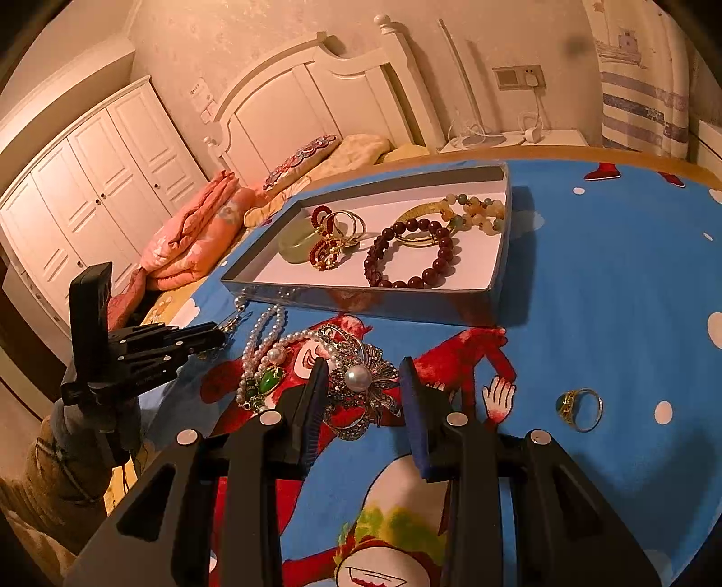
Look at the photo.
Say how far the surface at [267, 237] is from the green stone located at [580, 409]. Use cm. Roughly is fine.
37 cm
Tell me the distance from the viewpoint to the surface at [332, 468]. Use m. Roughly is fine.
0.13 m
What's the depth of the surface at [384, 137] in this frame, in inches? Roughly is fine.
40 in
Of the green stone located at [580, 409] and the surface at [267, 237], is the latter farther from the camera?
yes
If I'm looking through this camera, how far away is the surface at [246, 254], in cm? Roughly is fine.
33 cm
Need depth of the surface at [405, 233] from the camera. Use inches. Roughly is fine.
10 in
